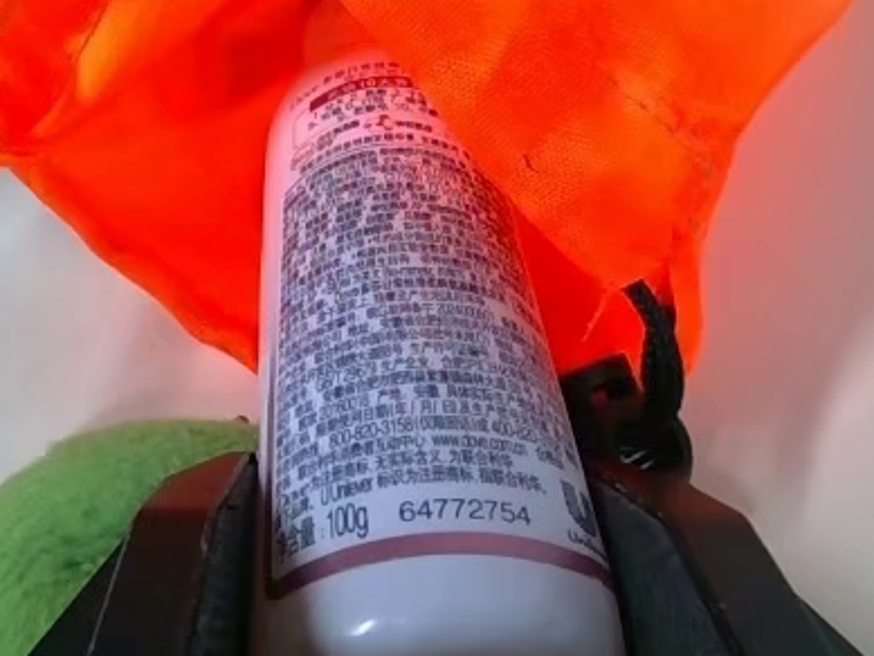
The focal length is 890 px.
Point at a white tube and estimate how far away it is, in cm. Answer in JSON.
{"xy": [439, 634], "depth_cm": 7.0}
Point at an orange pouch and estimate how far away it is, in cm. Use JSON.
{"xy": [598, 32], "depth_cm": 9.4}
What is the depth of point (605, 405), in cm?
10.2
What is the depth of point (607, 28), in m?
0.09
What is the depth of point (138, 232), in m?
0.14
